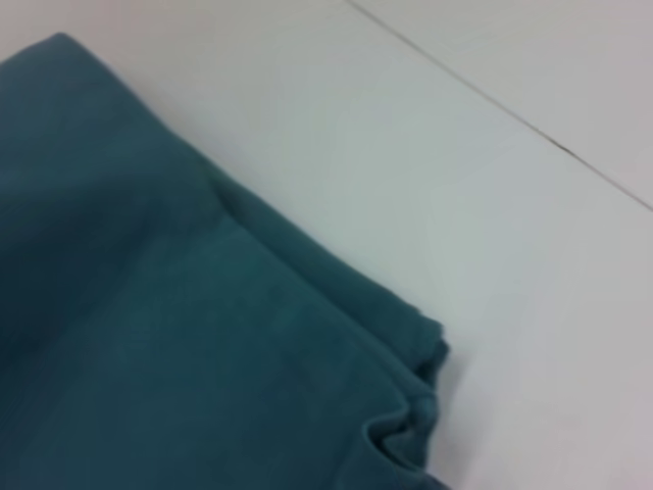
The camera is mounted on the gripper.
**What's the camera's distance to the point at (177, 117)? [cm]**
30.0 cm

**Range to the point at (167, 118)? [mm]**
299 mm

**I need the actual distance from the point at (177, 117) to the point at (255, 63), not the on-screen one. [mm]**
57 mm

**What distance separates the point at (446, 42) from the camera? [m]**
0.374 m

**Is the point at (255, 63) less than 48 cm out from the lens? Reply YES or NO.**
YES

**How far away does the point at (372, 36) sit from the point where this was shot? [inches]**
14.2 in

